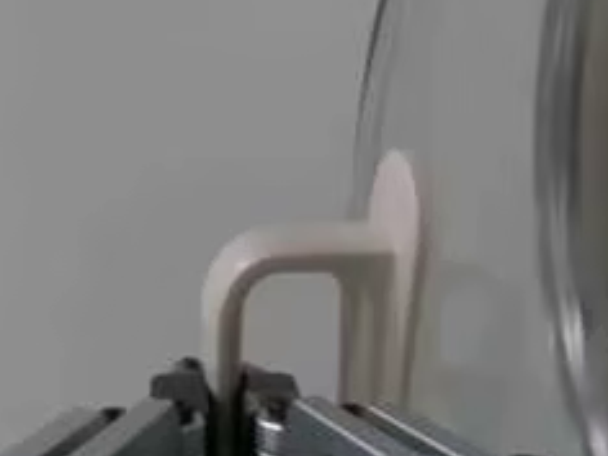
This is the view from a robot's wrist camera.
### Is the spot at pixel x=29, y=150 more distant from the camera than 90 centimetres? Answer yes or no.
No.

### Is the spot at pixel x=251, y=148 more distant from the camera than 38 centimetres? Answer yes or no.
Yes.

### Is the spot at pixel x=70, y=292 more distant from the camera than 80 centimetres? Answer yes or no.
No.

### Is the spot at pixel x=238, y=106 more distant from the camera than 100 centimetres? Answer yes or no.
No.

